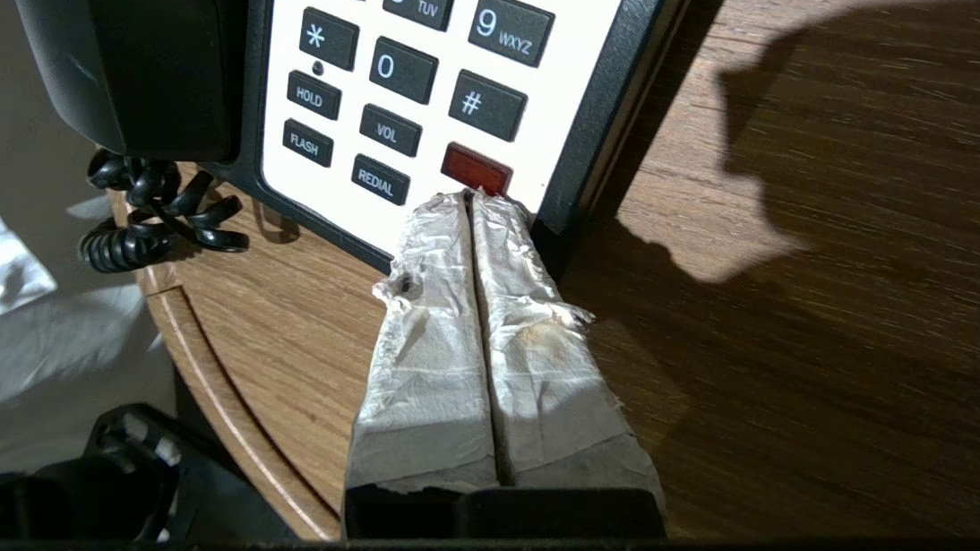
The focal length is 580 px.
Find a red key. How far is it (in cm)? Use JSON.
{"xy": [476, 169], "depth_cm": 11.8}
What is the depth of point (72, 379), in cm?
60.1
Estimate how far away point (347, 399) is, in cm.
19.5
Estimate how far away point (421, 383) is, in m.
0.079
